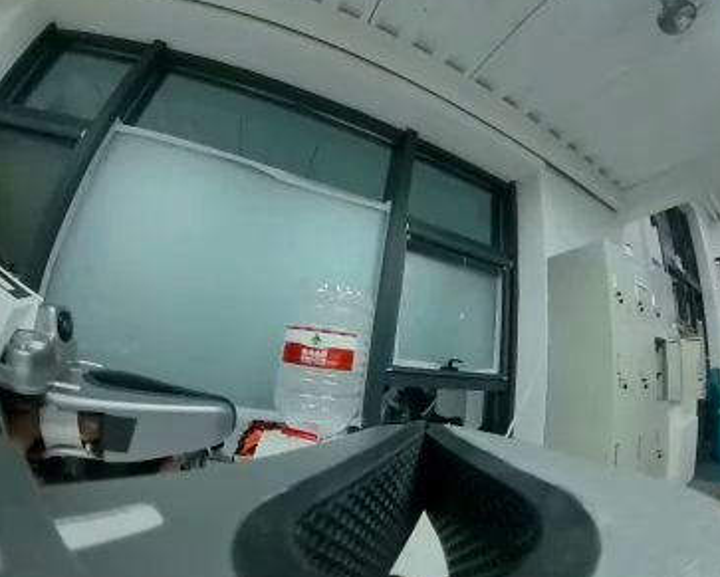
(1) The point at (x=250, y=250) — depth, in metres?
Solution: Around 1.444 m
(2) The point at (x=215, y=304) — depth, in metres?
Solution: Around 1.355 m
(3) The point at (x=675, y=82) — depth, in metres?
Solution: Around 0.963 m
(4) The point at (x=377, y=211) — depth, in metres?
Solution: Around 1.692 m
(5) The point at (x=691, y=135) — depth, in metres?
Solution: Around 1.214 m
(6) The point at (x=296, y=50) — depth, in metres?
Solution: Around 1.385 m
